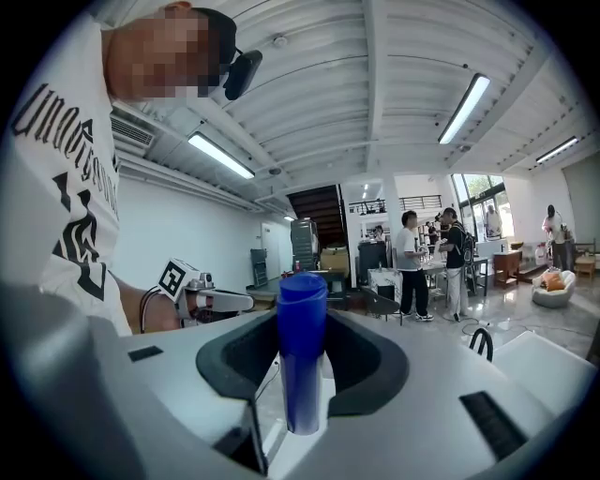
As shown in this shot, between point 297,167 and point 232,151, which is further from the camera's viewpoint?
point 297,167

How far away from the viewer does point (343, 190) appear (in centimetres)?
291.5

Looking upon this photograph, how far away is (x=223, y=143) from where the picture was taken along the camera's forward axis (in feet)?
5.548

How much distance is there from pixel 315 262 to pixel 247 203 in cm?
216.6

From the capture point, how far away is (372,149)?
1837 mm

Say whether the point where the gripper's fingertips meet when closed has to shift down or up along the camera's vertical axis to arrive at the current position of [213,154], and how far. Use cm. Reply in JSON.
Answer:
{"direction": "up", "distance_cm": 114.9}

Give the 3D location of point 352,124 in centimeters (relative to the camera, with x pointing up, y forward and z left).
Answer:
(161.4, 157.2, -69.9)

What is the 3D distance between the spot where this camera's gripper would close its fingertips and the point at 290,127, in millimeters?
2194

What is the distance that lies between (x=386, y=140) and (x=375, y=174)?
872mm

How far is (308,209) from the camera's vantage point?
3.829 metres

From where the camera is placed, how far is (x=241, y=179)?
9.170ft

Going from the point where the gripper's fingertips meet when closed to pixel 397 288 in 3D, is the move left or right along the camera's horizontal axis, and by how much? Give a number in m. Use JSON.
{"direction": "right", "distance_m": 1.475}

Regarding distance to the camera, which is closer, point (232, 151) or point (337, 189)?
point (232, 151)

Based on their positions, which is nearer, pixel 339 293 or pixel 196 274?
pixel 196 274

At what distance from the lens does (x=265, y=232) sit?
4.689 m

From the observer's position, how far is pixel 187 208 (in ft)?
7.268

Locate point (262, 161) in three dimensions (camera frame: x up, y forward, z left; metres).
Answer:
(1.274, 2.063, 0.630)

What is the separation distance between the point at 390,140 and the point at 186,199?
11.945ft

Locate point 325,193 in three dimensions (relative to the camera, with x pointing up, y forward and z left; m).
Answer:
(1.152, 3.319, -0.570)

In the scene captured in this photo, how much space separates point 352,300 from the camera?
2.545 metres

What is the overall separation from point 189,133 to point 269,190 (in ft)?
6.967

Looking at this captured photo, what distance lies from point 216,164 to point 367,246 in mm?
3322

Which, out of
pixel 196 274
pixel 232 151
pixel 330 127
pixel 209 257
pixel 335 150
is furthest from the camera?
pixel 209 257

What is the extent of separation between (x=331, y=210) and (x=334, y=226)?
0.594 m

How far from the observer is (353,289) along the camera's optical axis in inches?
109.44

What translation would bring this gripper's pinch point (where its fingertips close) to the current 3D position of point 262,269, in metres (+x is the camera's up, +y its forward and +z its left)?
(-0.780, 3.911, 1.139)

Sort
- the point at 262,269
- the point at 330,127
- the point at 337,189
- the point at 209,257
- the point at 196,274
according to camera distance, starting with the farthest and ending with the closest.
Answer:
the point at 262,269 → the point at 337,189 → the point at 209,257 → the point at 330,127 → the point at 196,274
